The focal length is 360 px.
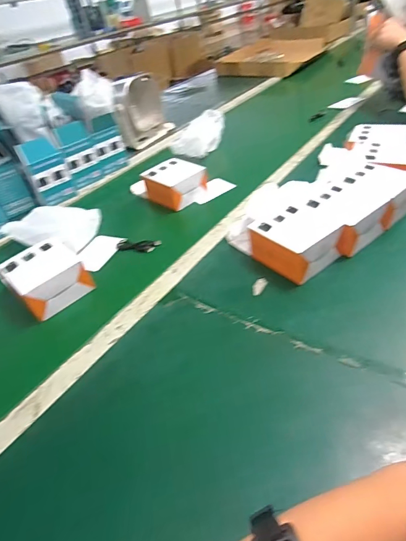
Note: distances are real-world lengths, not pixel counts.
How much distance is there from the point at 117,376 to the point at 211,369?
0.12m

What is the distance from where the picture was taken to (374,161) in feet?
2.22

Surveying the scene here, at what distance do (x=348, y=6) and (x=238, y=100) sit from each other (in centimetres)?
135.4

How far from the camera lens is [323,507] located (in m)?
0.27

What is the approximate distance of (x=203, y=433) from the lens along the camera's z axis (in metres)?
0.44

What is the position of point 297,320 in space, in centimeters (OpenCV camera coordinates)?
(13.4, 7.1, 50.4)

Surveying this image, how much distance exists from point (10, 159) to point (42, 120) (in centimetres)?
11.9

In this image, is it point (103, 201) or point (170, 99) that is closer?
point (103, 201)

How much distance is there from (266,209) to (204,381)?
0.990 ft

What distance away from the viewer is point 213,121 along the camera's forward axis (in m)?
1.04

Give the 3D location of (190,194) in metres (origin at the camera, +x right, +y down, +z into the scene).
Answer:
(-0.026, -0.167, 0.797)

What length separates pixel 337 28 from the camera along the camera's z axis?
2.11m

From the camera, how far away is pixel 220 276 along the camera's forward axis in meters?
0.60

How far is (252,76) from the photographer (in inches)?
66.82

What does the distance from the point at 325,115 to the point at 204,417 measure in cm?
105.5

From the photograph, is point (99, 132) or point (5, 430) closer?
point (5, 430)

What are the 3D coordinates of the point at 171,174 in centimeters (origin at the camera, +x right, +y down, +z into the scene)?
(-6.9, -21.2, 79.8)

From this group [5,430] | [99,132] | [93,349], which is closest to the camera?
[5,430]

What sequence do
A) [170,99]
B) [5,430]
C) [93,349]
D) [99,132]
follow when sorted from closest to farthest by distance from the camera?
[5,430], [93,349], [99,132], [170,99]

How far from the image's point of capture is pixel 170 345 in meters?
0.50

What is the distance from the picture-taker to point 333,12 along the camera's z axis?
207.4 cm

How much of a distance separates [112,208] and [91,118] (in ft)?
0.80

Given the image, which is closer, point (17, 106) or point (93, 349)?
point (93, 349)
